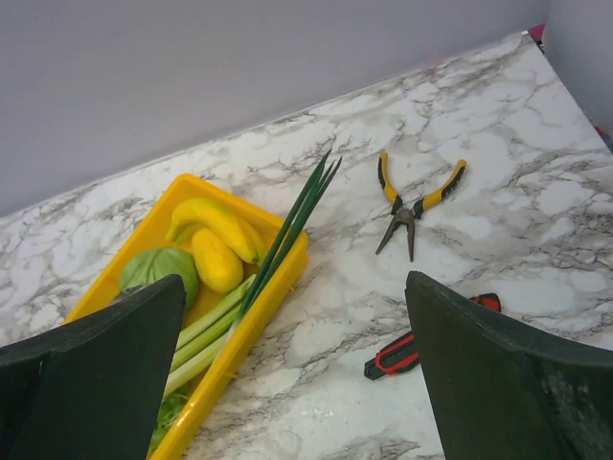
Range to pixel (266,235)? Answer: 49.0 centimeters
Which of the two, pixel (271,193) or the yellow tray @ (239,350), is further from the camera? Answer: pixel (271,193)
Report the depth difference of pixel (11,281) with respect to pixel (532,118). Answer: 18.3 centimeters
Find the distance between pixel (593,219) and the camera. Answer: 41.0 centimeters
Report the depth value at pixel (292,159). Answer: 58.8 centimeters
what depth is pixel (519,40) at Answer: 55.4 centimeters
